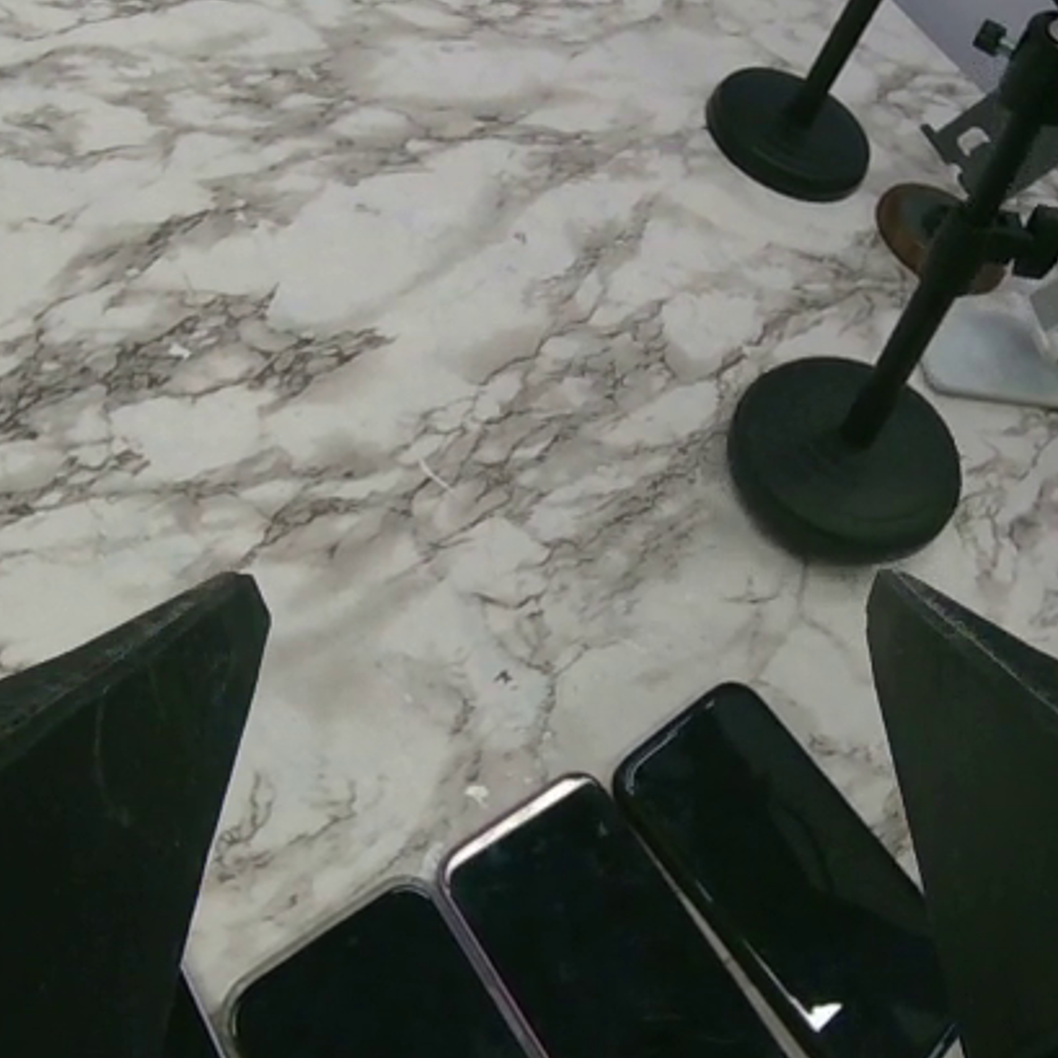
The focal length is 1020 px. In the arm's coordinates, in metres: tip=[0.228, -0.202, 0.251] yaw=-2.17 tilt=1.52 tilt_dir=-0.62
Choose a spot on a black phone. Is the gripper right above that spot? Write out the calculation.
Black phone: pixel (381, 997)
Where the gripper would land: (364, 932)
Error right in the picture: about 0.009 m
Error up in the picture: about -0.018 m
Picture right, in the arm's axes = (cos(yaw), sin(yaw)) = (cos(-2.17), sin(-2.17)) = (-0.564, -0.826)
Picture up, in the arm's axes = (-sin(yaw), cos(yaw)) = (0.826, -0.564)
Move = error right * picture right + error up * picture up = 0.009 * (-0.564, -0.826) + (-0.018) * (0.826, -0.564) = (-0.020, 0.003) m
New position = tip + move = (0.228, -0.202) + (-0.020, 0.003) = (0.208, -0.199) m
Distance to move = sqrt((-0.020)^2 + 0.003^2) = 0.02022 m
Lined up (within 0.02 m)? 0.02022 >= 0.02, so no
